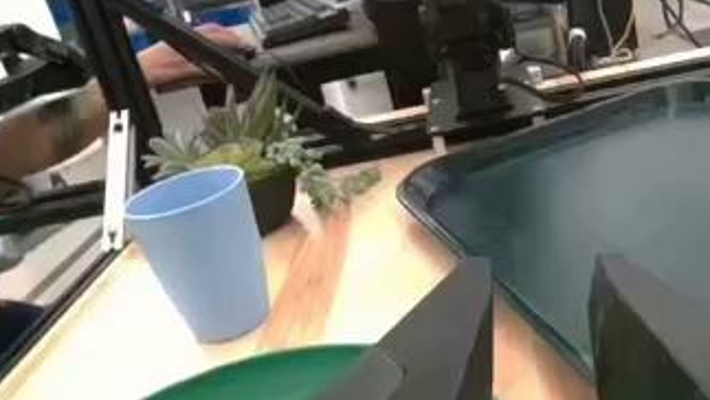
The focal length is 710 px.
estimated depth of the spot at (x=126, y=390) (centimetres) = 47.7
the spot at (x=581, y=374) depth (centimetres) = 36.9
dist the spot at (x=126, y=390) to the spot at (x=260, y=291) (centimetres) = 10.0
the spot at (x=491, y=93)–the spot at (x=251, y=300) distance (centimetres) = 35.2
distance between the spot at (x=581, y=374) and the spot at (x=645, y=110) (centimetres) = 39.0
